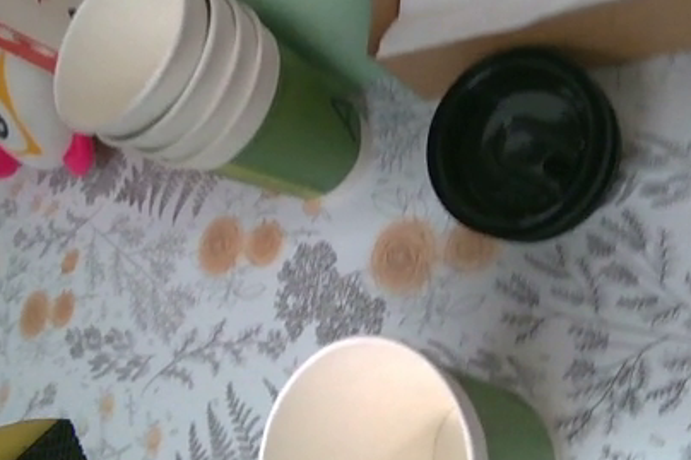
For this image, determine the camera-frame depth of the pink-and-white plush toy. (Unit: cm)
About 51.3cm
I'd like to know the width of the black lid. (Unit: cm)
About 8.7cm
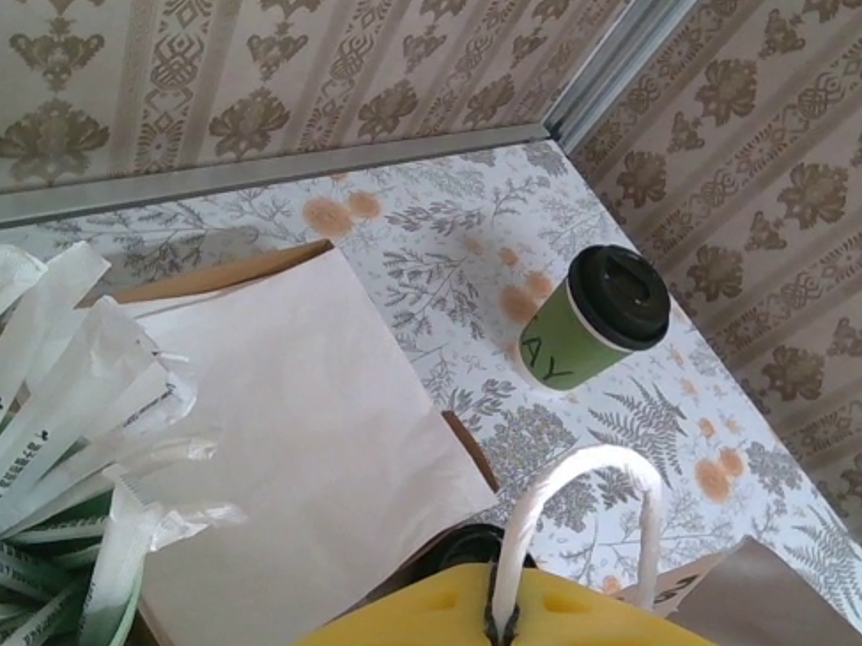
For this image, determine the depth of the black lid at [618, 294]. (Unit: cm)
About 49.6cm
